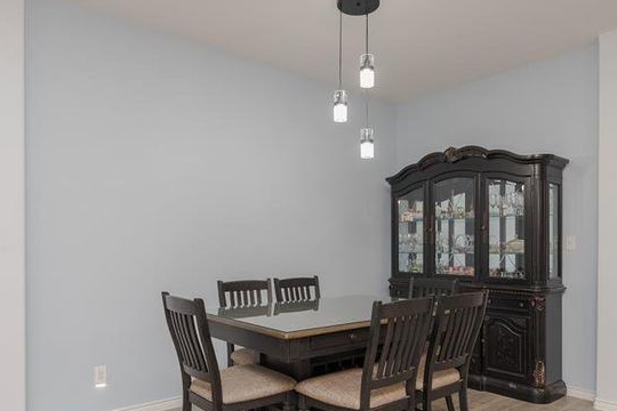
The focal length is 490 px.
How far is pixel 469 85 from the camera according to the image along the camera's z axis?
191 inches

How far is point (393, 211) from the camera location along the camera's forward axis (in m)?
5.05

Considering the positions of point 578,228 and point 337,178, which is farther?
point 337,178

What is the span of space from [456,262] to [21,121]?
3507 mm

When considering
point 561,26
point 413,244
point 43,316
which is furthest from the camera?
point 413,244

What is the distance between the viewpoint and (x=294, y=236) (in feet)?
14.7

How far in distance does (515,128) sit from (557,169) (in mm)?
625

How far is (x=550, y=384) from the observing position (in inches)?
146

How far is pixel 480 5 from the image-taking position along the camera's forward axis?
10.9 feet

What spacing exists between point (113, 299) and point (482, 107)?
3653 mm

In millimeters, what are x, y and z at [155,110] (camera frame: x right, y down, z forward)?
(-1114, -687, 3696)

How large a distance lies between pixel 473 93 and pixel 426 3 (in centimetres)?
171

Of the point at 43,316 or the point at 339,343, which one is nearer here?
the point at 339,343

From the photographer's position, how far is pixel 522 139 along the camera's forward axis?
438 cm

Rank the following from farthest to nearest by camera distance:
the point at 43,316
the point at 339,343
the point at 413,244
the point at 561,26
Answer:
the point at 413,244 > the point at 561,26 > the point at 43,316 > the point at 339,343

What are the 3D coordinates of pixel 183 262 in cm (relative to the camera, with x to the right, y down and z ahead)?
(-95, 44, 374)

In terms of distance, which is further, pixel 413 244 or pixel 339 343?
pixel 413 244

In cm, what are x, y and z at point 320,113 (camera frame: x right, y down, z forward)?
(12, -87, 480)

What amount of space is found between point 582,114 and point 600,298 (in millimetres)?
1486

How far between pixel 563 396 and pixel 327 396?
256 cm

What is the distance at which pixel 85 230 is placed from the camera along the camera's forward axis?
3313mm

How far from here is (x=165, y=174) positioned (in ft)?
12.1

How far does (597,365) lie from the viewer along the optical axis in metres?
3.61
